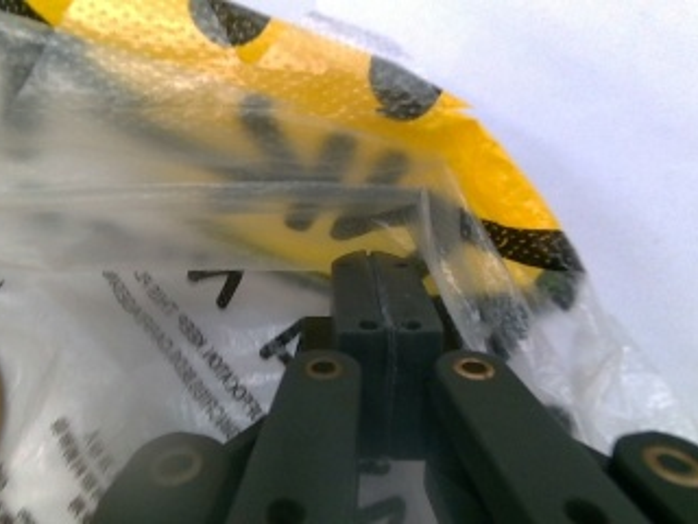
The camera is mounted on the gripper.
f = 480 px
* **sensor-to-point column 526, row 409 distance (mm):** 63
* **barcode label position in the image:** Not in this picture.
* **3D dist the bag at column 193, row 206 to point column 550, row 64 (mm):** 102
